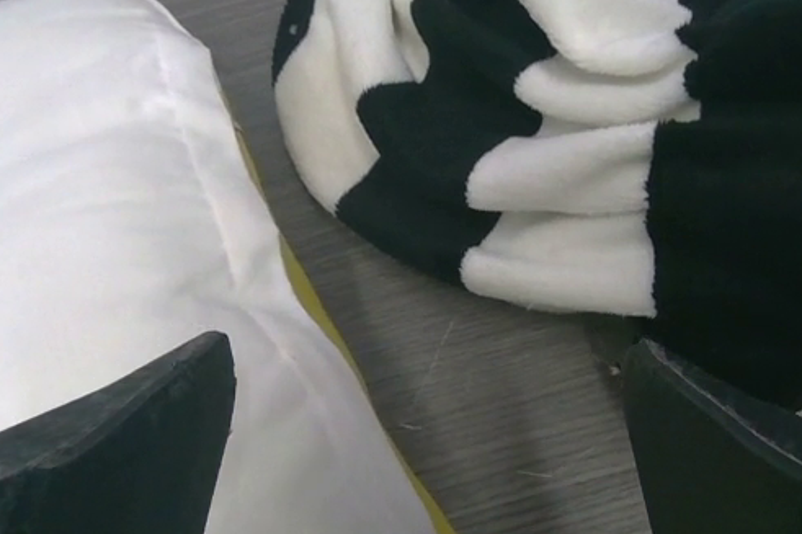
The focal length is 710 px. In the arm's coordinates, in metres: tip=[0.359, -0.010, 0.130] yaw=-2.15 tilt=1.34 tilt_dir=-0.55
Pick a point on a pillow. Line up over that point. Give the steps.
Pillow: pixel (0, 198)
Where the gripper would land: (473, 463)
Offset right in the image ≈ -0.125 m
Offset up in the image ≈ 0.058 m
Image right, in the arm's axes = (cos(yaw), sin(yaw)) = (cos(-2.15), sin(-2.15)) = (-0.547, -0.837)
Image up, in the arm's axes = (-sin(yaw), cos(yaw)) = (0.837, -0.547)
Move = offset right * image right + offset up * image up = -0.125 * (-0.547, -0.837) + 0.058 * (0.837, -0.547) = (0.117, 0.073) m
Goal = tip + move = (0.359, -0.010) + (0.117, 0.073) = (0.476, 0.063) m
Distance to move = sqrt(0.117^2 + 0.073^2) = 0.138 m
Lined up before the move (within 0.02 m)? 0.138 >= 0.02, so no
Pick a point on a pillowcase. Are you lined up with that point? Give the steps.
Pillowcase: pixel (734, 80)
Where the gripper would land: (473, 463)
Offset right in the image ≈ 0.079 m
Offset up in the image ≈ 0.072 m
Image right, in the arm's axes = (cos(yaw), sin(yaw)) = (cos(-2.15), sin(-2.15)) = (-0.547, -0.837)
Image up, in the arm's axes = (-sin(yaw), cos(yaw)) = (0.837, -0.547)
Move = offset right * image right + offset up * image up = 0.079 * (-0.547, -0.837) + 0.072 * (0.837, -0.547) = (0.017, -0.106) m
Goal = tip + move = (0.359, -0.010) + (0.017, -0.106) = (0.376, -0.116) m
Distance to move = sqrt(0.017^2 + (-0.106)^2) = 0.107 m
Lined up (within 0.02 m)? 0.107 >= 0.02, so no
